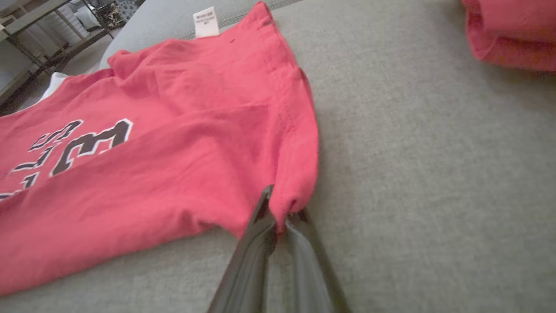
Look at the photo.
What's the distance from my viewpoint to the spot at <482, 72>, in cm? That's 11.5cm.
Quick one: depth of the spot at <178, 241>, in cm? I'd estimate 10.6cm.
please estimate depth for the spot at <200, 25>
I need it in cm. 23.3cm, roughly.
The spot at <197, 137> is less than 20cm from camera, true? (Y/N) Y
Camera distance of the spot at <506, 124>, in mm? That's 96mm.
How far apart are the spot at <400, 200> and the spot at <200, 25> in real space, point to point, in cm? Close to 26.4cm.
